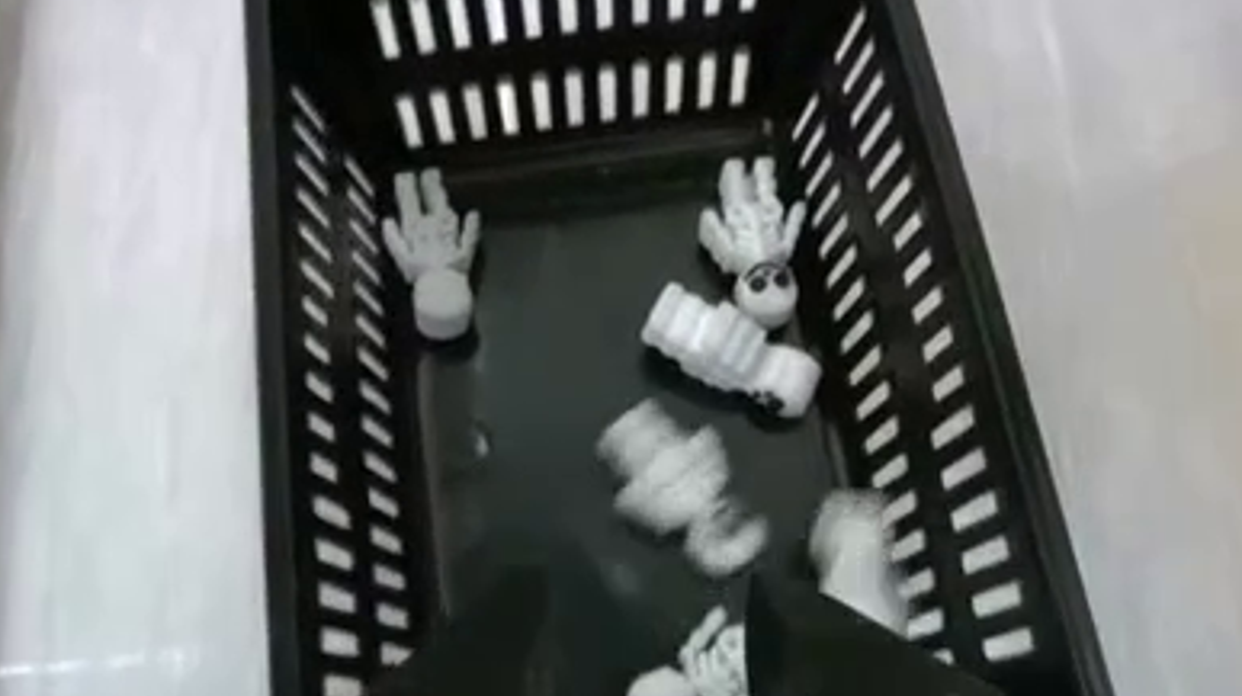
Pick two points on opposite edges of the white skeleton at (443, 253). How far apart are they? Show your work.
True span ≈ 1.7 cm
Opposite edges: (389, 253), (473, 253)
Span in the image = 473 - 389 = 84 px
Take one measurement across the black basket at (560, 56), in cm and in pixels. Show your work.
True span ≈ 11.2 cm
Opposite edges: (264, 439), (1004, 331)
Span in the image = √((1004 - 264)² + (439 - 331)²) = 748 px
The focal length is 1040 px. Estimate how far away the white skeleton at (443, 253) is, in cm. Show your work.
Depth = focal length · true span / span in the image = 1040 · 1.7 / 84 = 21.0 cm
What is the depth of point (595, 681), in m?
0.191
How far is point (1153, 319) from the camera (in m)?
0.211
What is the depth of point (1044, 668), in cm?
14.4
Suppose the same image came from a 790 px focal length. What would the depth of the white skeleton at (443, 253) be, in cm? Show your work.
Depth = focal length · true span / span in the image = 790 · 1.7 / 84 = 16.0 cm
